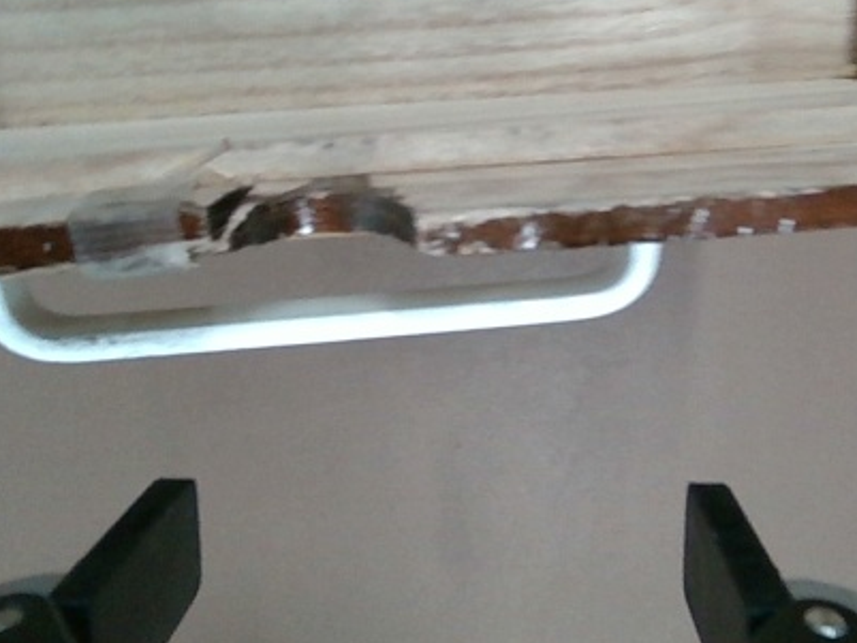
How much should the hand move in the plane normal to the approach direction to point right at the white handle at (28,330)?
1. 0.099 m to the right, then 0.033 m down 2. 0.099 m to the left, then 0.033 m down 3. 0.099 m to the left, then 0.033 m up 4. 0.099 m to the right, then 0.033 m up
3. 0.099 m to the left, then 0.033 m up

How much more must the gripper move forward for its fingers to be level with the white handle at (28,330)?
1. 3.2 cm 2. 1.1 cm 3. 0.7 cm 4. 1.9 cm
1. 3.2 cm

